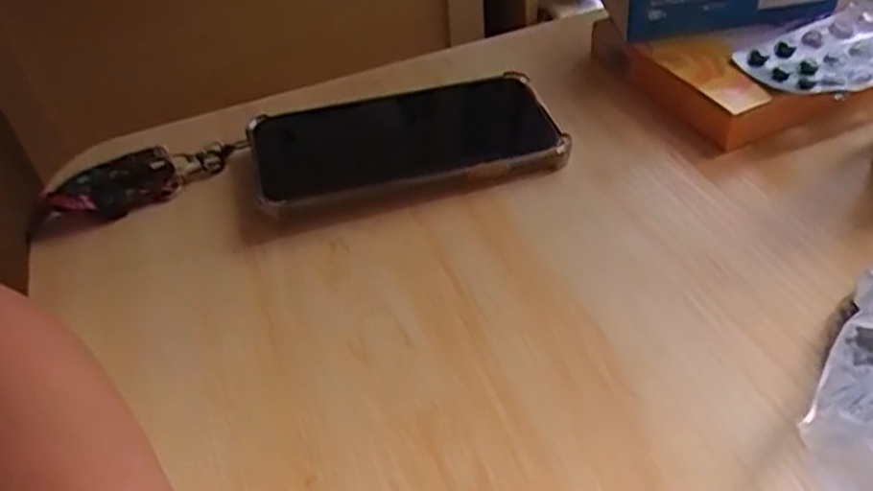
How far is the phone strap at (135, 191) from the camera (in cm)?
39.5
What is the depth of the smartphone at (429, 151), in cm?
39.5
